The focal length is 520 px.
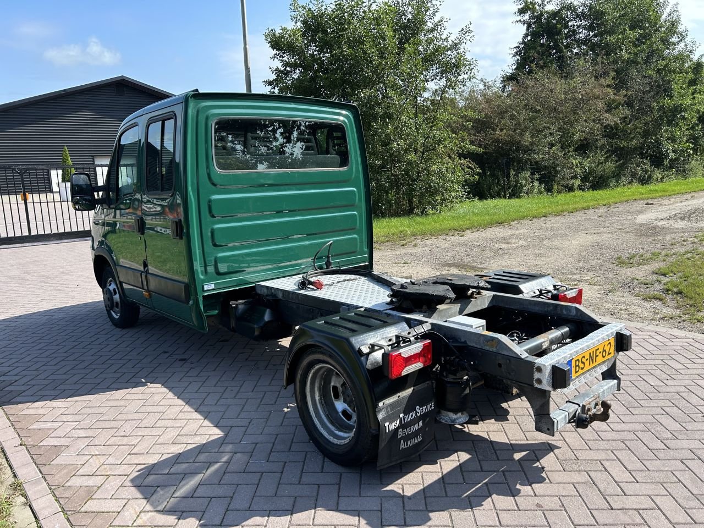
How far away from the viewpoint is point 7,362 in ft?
18.6

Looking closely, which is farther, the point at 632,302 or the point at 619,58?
the point at 619,58

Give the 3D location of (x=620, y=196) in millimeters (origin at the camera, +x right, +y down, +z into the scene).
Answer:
(9799, -2462, 19094)

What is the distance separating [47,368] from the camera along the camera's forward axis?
17.7 ft

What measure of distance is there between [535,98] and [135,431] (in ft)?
73.8

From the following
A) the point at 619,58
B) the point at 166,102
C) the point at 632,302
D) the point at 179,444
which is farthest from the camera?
the point at 619,58

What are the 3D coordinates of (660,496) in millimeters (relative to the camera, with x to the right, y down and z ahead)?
(1735, 1306, 2936)

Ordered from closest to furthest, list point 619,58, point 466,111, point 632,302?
point 632,302
point 466,111
point 619,58

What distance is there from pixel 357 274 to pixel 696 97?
31.4 meters

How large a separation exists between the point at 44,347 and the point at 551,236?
10240mm

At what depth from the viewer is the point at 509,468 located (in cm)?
329

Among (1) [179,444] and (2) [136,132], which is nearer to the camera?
(1) [179,444]

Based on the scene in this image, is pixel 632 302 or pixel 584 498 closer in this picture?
pixel 584 498

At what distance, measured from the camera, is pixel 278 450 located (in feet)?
11.7

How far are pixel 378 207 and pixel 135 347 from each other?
39.2ft

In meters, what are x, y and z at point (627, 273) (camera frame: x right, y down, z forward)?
(4.32, 0.15, 8.19)

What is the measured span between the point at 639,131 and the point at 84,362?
27.4 meters

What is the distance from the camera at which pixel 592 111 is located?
23.1 metres

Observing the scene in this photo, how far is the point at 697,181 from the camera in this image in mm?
23500

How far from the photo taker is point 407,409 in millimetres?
3045

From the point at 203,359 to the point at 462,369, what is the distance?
322 cm

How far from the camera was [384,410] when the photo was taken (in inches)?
116

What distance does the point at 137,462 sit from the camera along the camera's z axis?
3512 millimetres
